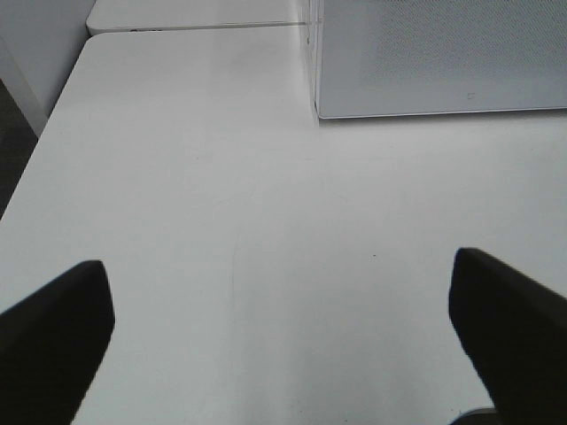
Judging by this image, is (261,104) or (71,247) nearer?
(71,247)

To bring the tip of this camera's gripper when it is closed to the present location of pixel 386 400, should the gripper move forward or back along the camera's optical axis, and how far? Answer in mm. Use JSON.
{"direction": "forward", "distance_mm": 221}

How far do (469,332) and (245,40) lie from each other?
63.7 centimetres

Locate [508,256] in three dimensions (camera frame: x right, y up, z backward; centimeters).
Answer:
(21.5, -6.0, -42.0)

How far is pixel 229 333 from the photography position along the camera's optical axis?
380 millimetres

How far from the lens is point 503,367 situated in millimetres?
99

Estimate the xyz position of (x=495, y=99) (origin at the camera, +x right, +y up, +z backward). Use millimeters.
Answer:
(256, 112, -527)

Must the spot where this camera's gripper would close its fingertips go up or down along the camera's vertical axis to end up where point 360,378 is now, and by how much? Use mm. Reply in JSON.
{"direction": "down", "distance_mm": 117}

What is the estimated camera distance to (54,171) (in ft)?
1.68

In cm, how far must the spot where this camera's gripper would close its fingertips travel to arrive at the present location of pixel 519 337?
5.7

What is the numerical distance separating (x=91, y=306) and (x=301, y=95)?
1.677 ft

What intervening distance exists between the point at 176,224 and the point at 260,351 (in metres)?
0.16

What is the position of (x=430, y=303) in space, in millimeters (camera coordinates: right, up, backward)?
(132, -98, -392)

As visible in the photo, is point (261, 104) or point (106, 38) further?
point (106, 38)

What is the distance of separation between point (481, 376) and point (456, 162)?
0.43m

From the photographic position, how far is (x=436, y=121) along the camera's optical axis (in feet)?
1.79

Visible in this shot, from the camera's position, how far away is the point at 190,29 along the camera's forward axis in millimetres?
705

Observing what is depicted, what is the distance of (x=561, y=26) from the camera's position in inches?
17.97

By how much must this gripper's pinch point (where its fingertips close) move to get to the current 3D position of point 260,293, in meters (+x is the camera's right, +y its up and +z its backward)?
(-0.019, -0.061, -0.282)

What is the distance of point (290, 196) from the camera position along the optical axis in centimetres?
47.6

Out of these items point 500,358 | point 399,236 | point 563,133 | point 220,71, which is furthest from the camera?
point 220,71

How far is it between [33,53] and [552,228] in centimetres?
63.0

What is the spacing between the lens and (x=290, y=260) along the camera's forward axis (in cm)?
42.4

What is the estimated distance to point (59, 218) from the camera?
1.533 feet

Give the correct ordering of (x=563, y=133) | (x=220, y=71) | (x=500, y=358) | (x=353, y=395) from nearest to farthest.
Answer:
(x=500, y=358), (x=353, y=395), (x=563, y=133), (x=220, y=71)

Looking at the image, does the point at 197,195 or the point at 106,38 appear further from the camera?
the point at 106,38

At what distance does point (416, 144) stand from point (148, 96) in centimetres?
35.9
